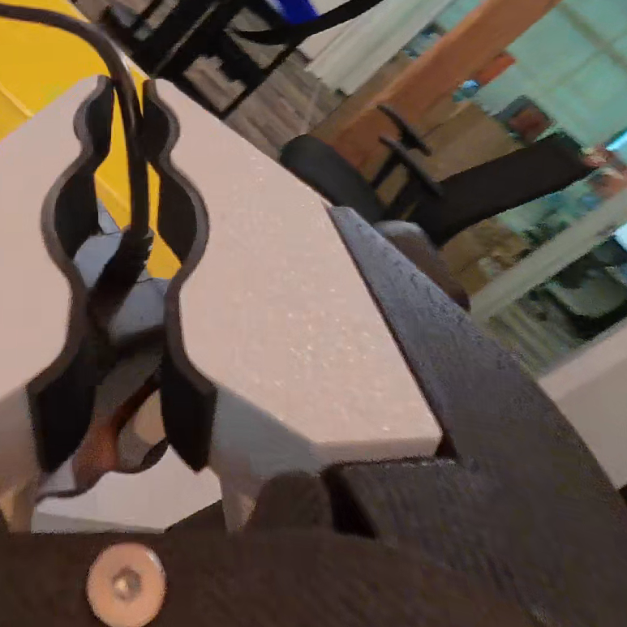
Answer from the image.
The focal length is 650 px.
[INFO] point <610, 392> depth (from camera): 3.166 meters
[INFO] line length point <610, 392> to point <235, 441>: 3.289 meters
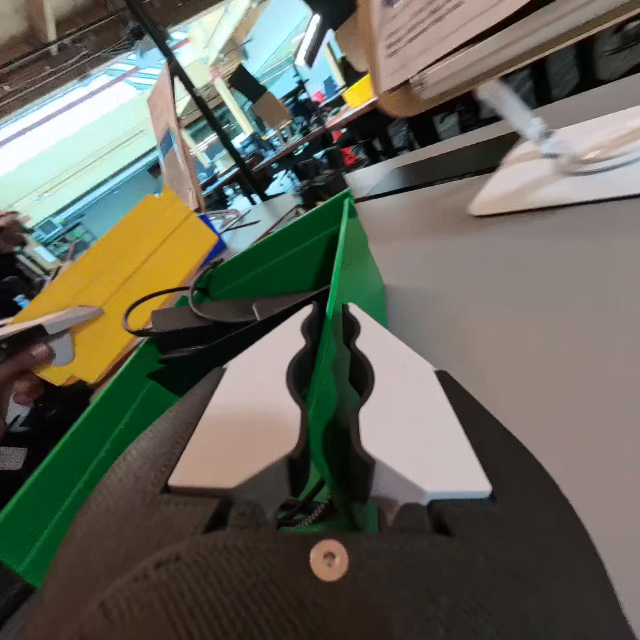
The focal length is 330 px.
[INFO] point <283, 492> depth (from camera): 0.070 meters
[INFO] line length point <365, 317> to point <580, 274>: 0.197 meters
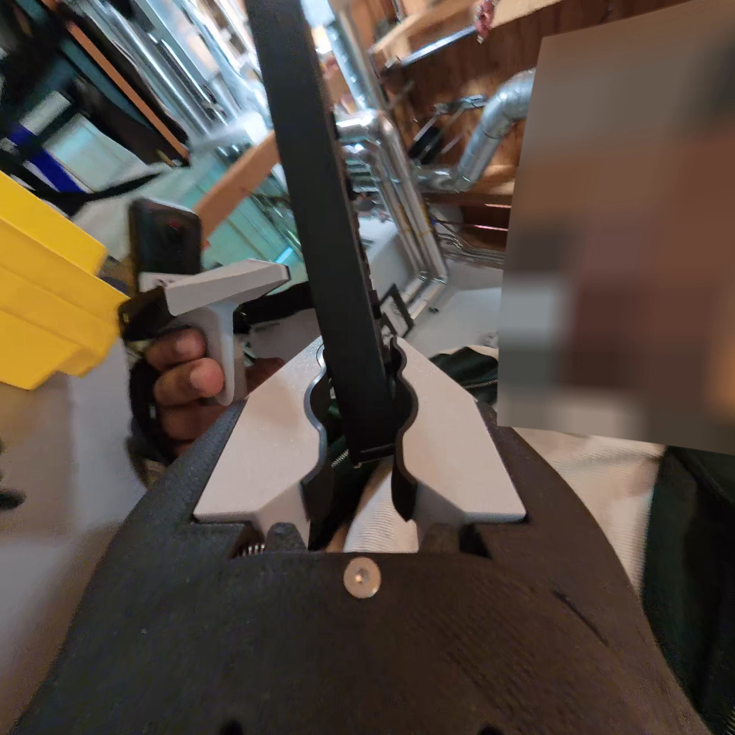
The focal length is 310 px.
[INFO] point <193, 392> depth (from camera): 0.154 meters
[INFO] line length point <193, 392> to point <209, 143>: 5.952 meters
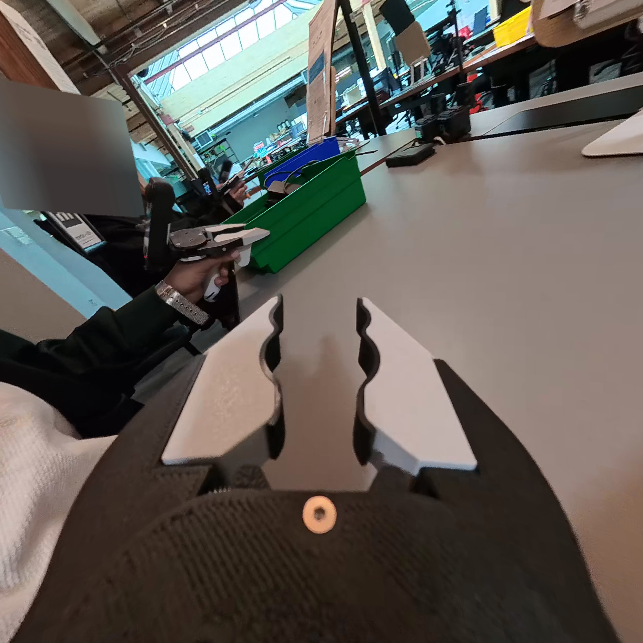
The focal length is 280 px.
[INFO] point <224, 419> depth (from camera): 0.071 meters
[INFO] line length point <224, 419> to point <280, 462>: 0.164 meters
